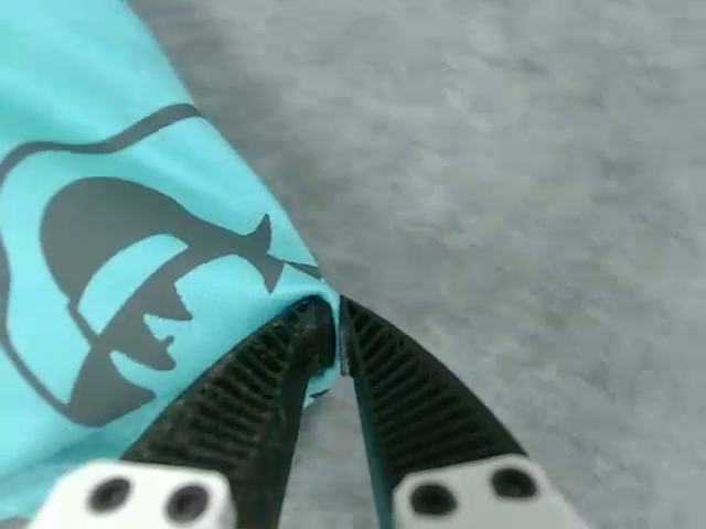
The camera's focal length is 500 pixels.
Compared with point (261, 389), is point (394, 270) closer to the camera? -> No
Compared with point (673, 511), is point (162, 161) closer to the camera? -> Yes
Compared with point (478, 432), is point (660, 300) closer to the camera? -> No
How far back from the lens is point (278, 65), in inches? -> Around 6.9 in.
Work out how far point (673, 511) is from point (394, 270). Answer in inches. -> Around 7.1 in, point to point.
